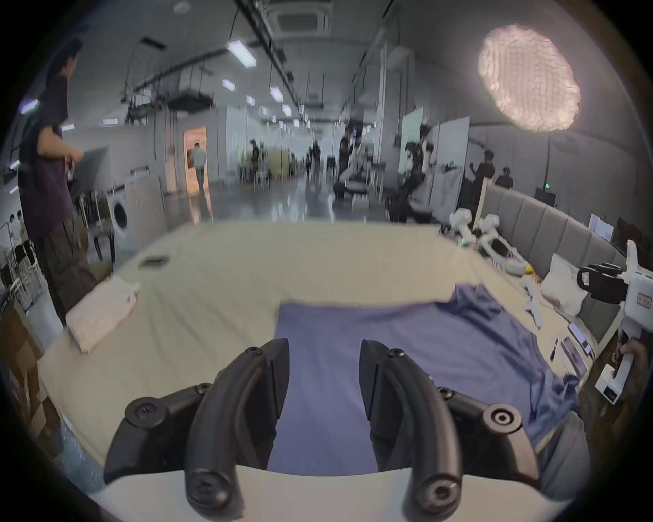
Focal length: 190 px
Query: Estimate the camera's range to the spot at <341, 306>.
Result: 448 mm.
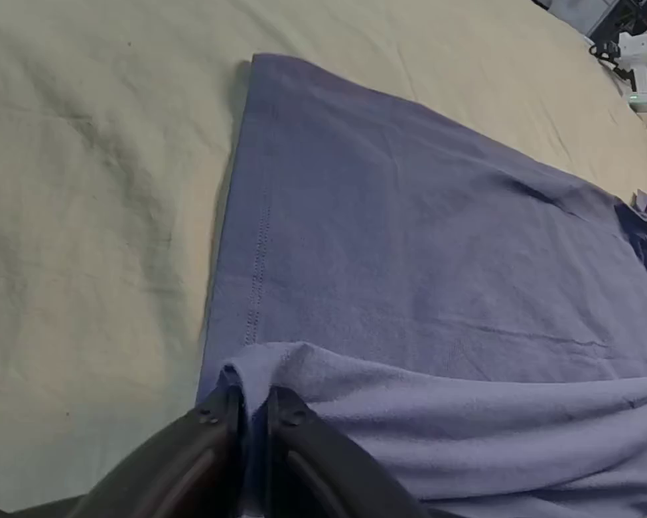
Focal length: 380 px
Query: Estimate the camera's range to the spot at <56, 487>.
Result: 100 mm.
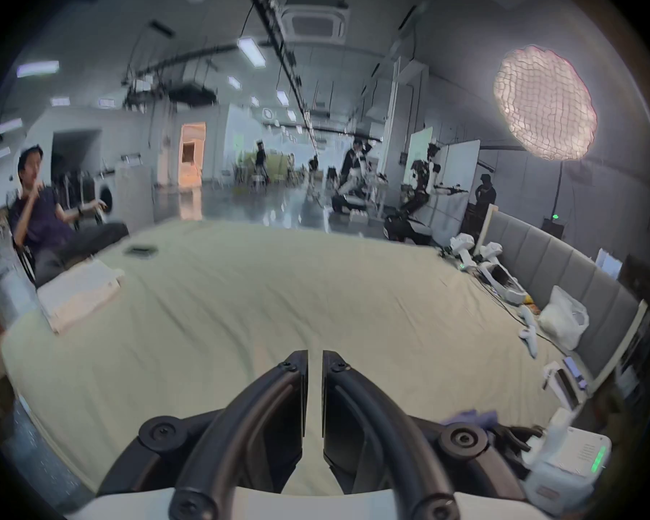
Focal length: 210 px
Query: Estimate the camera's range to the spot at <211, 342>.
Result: 314 mm.
